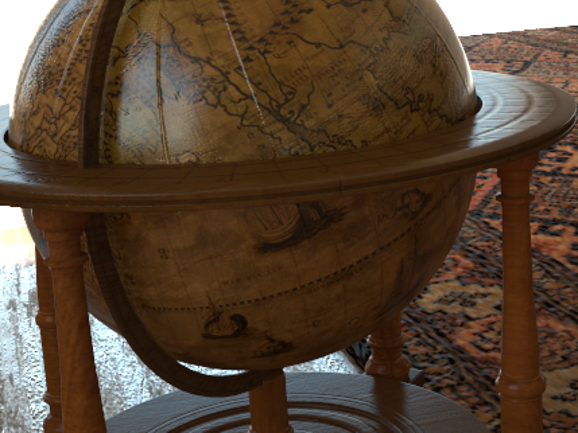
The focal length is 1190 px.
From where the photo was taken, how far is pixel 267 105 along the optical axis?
1.91 metres

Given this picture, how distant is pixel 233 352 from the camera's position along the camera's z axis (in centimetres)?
215

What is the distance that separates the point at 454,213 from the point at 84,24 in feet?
2.42

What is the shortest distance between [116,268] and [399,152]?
517 millimetres

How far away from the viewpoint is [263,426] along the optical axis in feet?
8.15

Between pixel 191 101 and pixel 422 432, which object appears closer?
pixel 191 101

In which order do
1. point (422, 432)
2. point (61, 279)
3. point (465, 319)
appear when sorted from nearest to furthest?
1. point (61, 279)
2. point (422, 432)
3. point (465, 319)

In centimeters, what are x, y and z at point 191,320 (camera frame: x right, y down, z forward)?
(-16, 18, 207)

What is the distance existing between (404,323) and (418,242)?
1.80 meters

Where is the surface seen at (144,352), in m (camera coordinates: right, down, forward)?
(-0.25, 0.24, 2.11)

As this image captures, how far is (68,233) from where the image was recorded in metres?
1.89

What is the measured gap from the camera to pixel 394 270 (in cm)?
209

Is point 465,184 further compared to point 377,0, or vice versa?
point 465,184

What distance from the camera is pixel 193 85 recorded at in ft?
6.29

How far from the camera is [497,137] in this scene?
1.94m

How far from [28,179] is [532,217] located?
134 inches

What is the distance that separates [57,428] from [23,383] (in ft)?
3.20

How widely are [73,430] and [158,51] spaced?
628 millimetres

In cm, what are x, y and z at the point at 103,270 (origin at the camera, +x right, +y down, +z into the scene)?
(-30, 9, 199)

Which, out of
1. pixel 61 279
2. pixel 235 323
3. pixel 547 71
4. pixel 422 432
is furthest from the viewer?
pixel 547 71

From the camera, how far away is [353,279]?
2047mm

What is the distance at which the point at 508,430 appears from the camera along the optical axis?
7.21 ft
